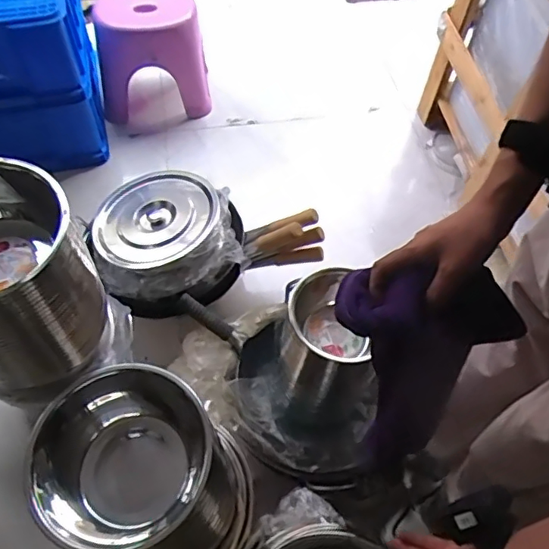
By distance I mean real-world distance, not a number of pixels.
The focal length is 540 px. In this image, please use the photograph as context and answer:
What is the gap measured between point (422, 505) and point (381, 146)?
156.2 cm

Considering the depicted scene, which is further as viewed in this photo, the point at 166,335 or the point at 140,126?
the point at 140,126

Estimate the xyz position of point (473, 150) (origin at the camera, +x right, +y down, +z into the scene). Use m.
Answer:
(0.546, -0.342, 1.496)

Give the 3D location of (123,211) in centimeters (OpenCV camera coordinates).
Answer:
(-35.5, -14.7, 123.5)

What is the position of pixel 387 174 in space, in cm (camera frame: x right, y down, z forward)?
(49.2, -43.9, 236.7)

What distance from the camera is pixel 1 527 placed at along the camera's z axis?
110.7cm

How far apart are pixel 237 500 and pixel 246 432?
0.510 feet

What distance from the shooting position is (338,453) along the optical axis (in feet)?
3.41

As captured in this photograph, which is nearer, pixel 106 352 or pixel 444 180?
pixel 106 352

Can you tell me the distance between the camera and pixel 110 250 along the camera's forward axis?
117.1 centimetres

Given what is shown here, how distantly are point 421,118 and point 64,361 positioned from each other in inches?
52.74

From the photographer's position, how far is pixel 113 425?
76.8cm

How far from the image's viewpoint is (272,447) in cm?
104.0

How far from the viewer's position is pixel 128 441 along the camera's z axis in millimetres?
813

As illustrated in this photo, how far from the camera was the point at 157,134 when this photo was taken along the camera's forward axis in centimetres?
169.4

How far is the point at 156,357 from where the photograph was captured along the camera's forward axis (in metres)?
1.28

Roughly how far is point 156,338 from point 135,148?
71.0cm

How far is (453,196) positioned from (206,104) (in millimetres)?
843

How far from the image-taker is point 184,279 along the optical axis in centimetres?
116.6

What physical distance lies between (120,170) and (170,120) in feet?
0.77

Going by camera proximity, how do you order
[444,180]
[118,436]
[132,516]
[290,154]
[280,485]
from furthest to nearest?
[290,154], [444,180], [280,485], [118,436], [132,516]

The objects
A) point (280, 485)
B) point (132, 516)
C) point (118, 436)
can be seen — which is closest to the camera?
point (132, 516)

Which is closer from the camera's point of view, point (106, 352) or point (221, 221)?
point (106, 352)
